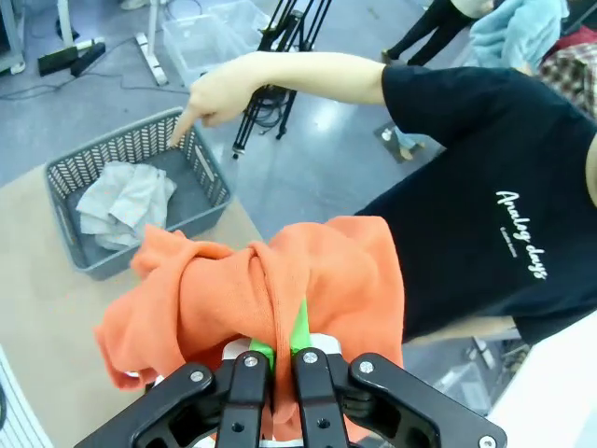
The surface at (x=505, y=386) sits 186.3 centimetres from the camera.
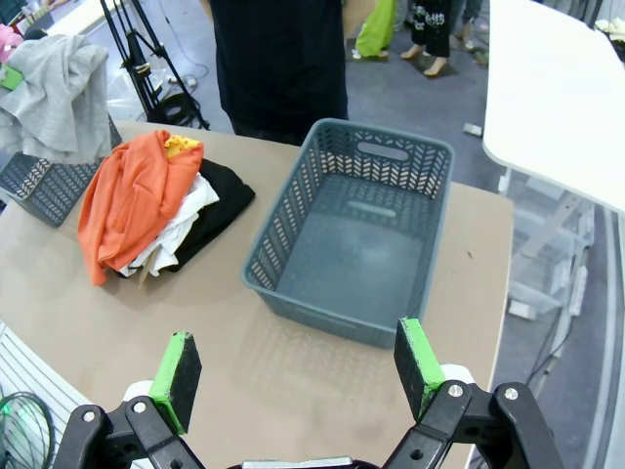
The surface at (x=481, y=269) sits 53.4 centimetres from the camera.
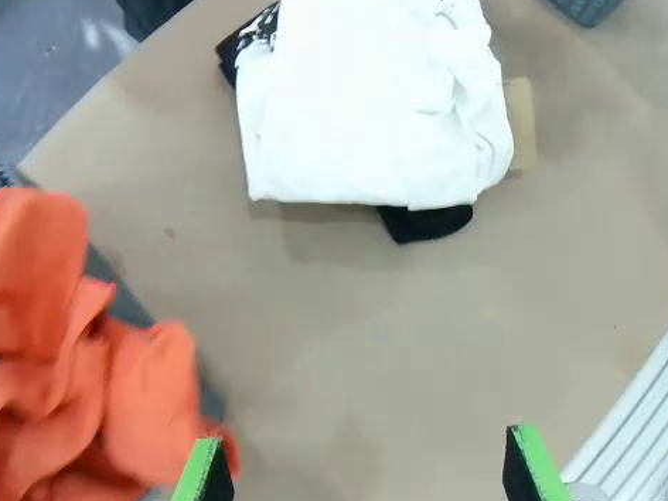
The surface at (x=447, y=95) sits 36.0 centimetres from the camera.
